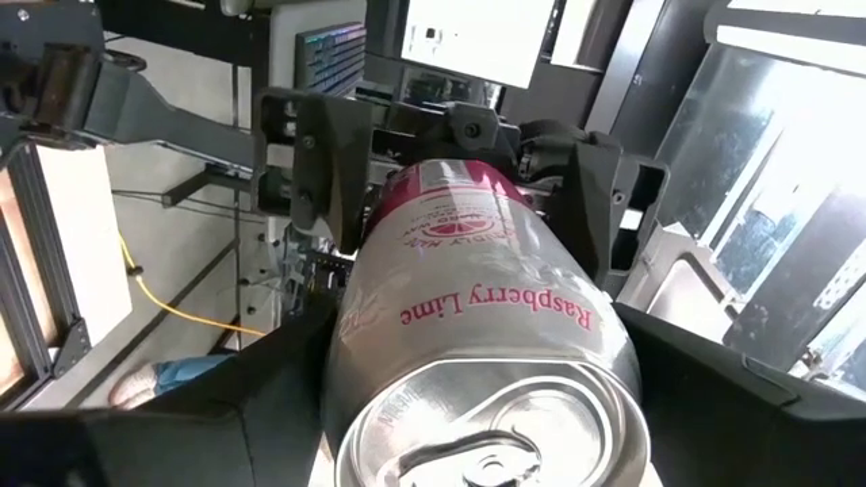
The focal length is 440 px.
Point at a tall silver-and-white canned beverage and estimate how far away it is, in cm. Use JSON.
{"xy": [482, 380], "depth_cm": 7.1}
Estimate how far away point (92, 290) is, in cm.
61.7
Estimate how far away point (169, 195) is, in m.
2.18
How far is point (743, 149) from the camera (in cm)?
253.1
